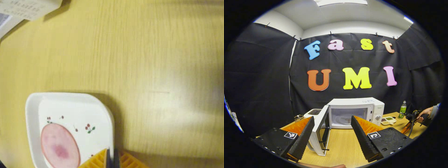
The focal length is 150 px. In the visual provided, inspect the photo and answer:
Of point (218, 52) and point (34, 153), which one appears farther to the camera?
point (34, 153)

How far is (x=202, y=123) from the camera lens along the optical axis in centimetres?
10.7

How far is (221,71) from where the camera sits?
0.102 meters

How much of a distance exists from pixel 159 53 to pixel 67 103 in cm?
12.8

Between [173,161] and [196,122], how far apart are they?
1.89 inches

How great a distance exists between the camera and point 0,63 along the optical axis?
0.367 metres

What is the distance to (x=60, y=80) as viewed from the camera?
20.1cm

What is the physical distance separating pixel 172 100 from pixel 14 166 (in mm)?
488

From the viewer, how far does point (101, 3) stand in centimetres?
17.2

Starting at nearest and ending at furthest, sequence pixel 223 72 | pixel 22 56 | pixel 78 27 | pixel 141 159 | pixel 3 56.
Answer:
pixel 223 72
pixel 141 159
pixel 78 27
pixel 22 56
pixel 3 56

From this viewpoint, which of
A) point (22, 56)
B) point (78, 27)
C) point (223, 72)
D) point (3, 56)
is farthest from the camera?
point (3, 56)

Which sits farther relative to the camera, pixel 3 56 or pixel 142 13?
pixel 3 56

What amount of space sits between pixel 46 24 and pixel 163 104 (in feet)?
0.810

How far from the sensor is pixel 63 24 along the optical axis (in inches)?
8.23

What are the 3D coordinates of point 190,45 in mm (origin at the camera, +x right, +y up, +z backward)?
(70, 40, -117)

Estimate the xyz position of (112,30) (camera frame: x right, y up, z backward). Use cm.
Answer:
(0.1, 6.8, -16.1)

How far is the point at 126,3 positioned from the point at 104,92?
0.121 metres

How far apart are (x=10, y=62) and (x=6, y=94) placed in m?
0.095

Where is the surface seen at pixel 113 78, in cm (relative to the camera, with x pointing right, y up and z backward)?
(0.2, 0.7, -15.6)

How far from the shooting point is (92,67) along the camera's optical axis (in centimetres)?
17.1

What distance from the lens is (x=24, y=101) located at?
0.259 meters

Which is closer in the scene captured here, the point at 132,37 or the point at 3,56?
the point at 132,37

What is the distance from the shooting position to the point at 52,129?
19.3 centimetres
